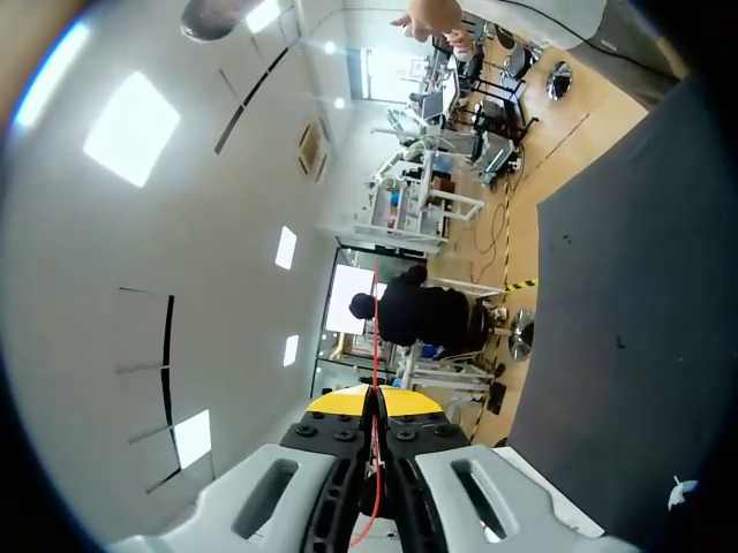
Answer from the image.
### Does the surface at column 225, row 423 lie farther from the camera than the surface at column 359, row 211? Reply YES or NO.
NO

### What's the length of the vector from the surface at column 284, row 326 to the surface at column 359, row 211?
~8.3 feet

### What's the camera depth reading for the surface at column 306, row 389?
~16.7 feet

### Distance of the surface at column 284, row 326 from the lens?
~12.9 feet

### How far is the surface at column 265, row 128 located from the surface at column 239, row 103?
~1.9 feet

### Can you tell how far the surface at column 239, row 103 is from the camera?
~5.0 feet

